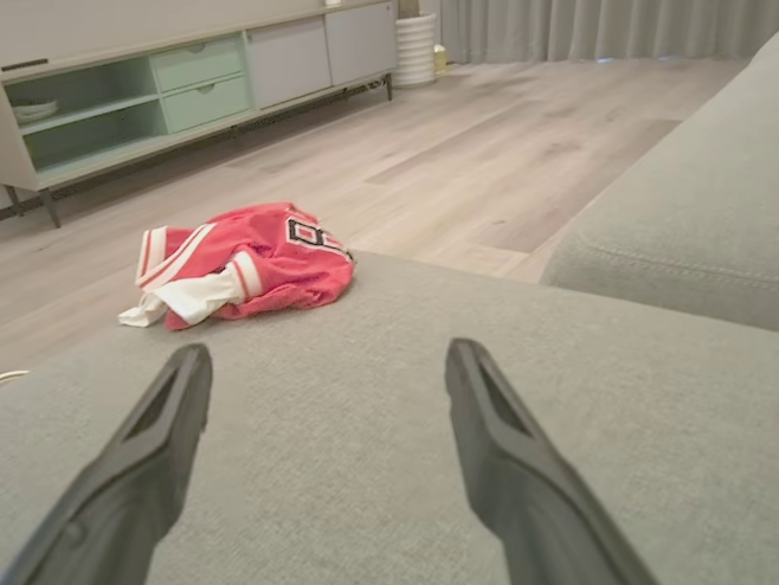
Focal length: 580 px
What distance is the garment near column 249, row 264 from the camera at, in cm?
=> Around 44.6 centimeters.
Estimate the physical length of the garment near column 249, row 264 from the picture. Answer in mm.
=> Around 184 millimeters.
